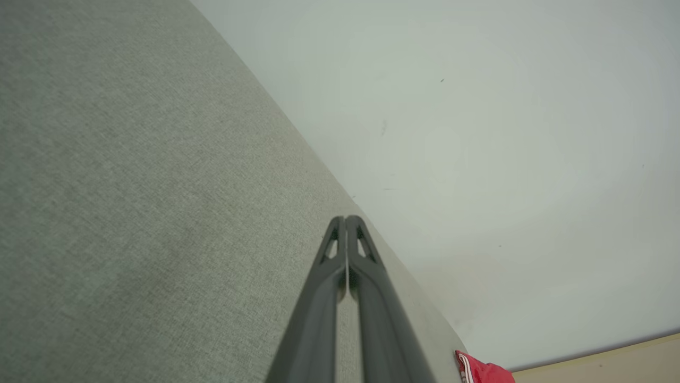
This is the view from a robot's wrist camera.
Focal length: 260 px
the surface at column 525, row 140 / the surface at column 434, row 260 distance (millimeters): 456
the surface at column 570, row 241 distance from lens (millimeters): 817
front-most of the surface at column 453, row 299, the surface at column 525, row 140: surface at column 525, row 140
